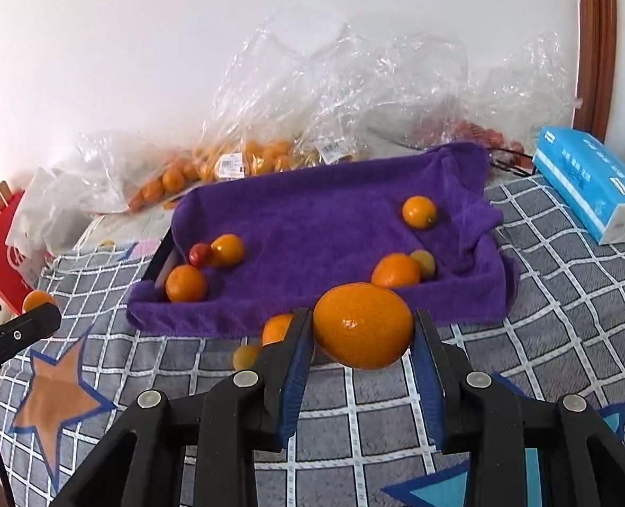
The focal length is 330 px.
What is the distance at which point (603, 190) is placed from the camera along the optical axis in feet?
0.691

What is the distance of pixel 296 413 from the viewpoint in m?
0.082

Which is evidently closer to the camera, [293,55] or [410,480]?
[410,480]

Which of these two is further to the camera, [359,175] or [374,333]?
[359,175]

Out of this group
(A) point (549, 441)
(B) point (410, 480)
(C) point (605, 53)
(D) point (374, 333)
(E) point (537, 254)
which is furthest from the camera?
(C) point (605, 53)

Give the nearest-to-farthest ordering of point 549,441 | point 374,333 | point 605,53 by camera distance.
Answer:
point 549,441, point 374,333, point 605,53

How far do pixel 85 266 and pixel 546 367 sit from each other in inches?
21.64

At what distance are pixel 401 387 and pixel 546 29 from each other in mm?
597

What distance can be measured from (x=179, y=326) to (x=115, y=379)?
90mm

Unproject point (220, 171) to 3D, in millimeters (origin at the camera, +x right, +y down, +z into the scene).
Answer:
(-144, -123, 479)

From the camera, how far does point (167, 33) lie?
42.0 cm

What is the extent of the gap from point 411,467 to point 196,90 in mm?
585

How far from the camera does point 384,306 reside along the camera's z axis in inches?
4.11

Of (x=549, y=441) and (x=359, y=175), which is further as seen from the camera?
(x=359, y=175)

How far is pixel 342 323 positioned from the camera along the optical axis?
0.337ft

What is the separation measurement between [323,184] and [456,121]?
0.193m

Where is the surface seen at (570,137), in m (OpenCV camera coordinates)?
(0.288, -0.131, 0.267)

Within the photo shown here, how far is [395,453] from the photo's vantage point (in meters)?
0.169

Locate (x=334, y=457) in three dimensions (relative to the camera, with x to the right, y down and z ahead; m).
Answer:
(0.009, 0.128, 0.176)

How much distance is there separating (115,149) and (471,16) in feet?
1.872

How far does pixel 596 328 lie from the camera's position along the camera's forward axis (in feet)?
0.578

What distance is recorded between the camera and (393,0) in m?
0.373

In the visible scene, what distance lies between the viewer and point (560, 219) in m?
0.258
